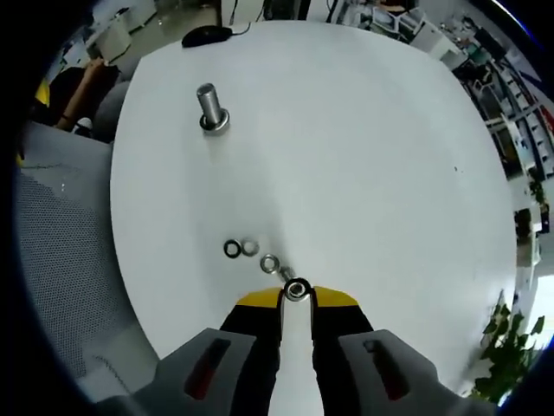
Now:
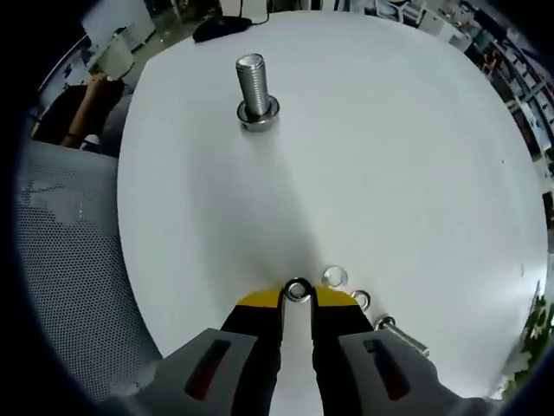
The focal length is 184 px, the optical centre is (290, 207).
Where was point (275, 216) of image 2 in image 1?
[218, 196]
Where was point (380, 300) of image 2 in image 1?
[291, 266]
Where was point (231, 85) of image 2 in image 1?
hidden
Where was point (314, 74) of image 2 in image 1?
[267, 88]
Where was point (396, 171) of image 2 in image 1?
[315, 168]
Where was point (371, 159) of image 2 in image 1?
[295, 158]
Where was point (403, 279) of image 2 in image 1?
[313, 253]
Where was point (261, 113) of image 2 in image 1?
[216, 122]
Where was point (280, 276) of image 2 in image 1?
[216, 237]
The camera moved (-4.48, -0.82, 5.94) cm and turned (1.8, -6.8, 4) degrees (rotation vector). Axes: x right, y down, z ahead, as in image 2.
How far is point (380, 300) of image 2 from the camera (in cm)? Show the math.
Match in image 1: (291, 266)
Lens distortion: too large to triangulate
Estimated depth ≈ 12.1 cm
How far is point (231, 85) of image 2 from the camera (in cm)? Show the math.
Match in image 1: hidden, so can't triangulate
Estimated depth ≈ 16.6 cm
